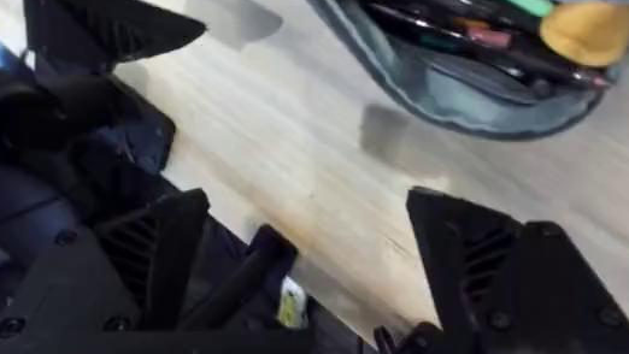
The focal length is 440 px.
Operator: Give me the depth of the spot at pixel x=460, y=78. Use cm.
Robot: 24.9 cm
Operator: Which is closer to where the photo was taken from, the spot at pixel x=451, y=187 or the spot at pixel x=207, y=158?
Robot: the spot at pixel x=451, y=187
Operator: From the camera, how far is the spot at pixel x=340, y=267? Use cm.
Robot: 41.1 cm
Operator: Give me the direct distance from the spot at pixel x=207, y=158 to the spot at pixel x=451, y=187. Use cm.
Robot: 23.5 cm
